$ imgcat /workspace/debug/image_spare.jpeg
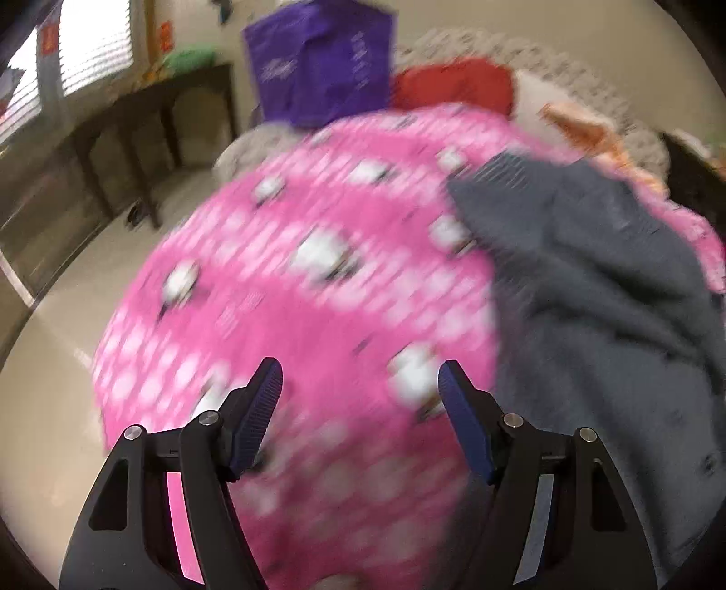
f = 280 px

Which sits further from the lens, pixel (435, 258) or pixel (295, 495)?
pixel (435, 258)
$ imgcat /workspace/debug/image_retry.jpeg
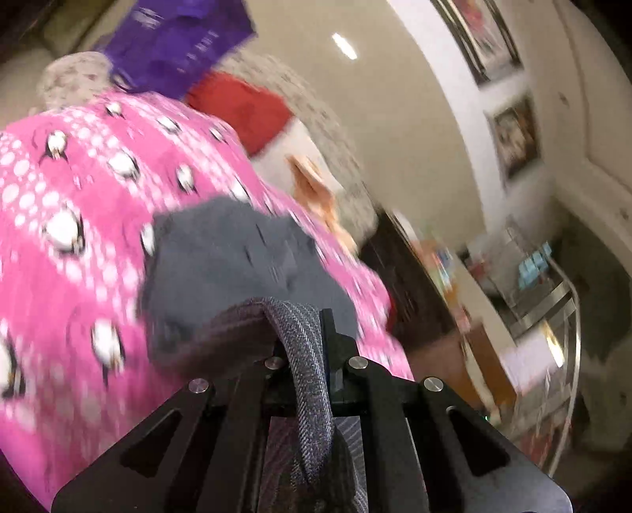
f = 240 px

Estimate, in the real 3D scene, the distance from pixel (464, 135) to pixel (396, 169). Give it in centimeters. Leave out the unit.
59.8
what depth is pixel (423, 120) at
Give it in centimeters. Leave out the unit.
119.1
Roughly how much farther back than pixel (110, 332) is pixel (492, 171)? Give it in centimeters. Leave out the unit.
136.9
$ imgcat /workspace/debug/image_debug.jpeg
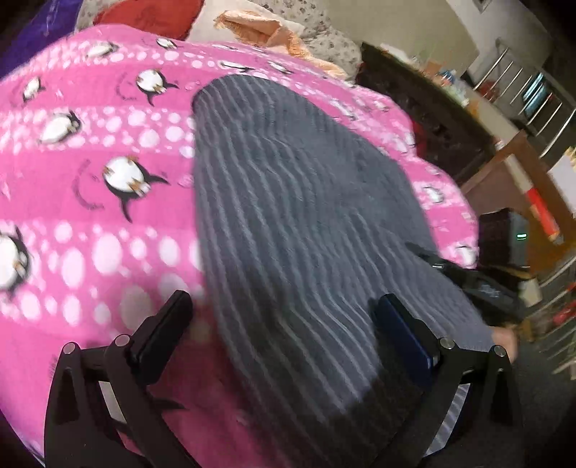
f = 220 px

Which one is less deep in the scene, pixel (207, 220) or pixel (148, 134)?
pixel (207, 220)
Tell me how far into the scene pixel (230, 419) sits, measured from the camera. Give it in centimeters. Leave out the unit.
7.9
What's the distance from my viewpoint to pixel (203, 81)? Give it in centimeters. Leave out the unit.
19.4
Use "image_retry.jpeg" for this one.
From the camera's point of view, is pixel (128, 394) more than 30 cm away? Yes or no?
no
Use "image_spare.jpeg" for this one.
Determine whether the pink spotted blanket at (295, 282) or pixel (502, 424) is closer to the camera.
pixel (502, 424)
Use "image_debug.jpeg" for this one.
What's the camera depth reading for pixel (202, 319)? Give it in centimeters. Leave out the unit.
10.2
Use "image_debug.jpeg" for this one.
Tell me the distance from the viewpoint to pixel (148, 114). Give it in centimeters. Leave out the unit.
15.7
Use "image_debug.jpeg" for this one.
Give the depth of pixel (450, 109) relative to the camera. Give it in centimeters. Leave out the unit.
59.6
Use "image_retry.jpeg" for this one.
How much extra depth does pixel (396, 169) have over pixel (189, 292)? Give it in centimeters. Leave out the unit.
119.4
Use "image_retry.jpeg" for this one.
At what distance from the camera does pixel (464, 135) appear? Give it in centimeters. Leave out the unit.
128.6
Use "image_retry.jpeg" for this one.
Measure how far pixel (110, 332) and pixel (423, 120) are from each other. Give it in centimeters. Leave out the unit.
160.9
